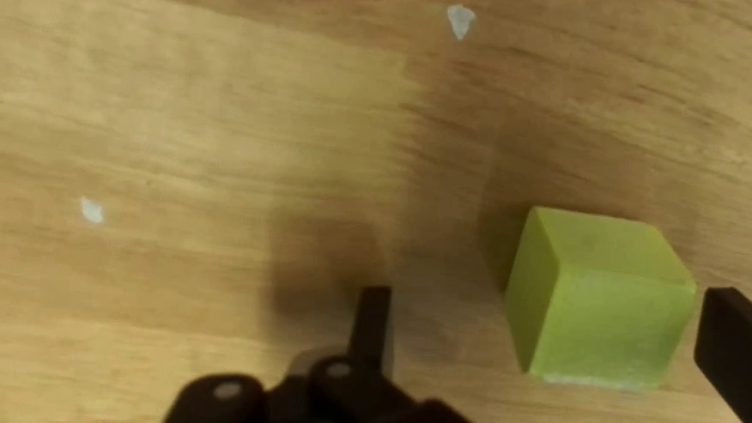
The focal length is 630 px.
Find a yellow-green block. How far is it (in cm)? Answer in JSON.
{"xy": [600, 286], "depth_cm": 13.4}
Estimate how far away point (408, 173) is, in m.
0.149
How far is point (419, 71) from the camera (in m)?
0.140
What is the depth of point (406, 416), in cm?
9.5
